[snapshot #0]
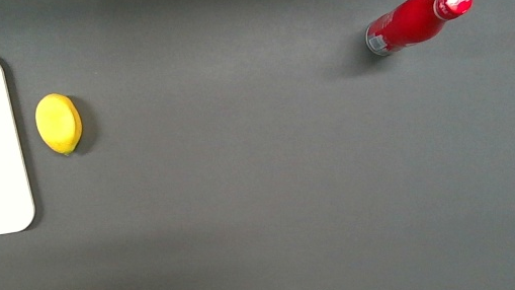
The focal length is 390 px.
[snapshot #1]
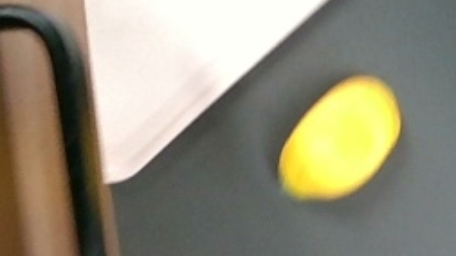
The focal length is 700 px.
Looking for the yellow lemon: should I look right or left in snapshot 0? left
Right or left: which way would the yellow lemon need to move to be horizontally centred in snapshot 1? left
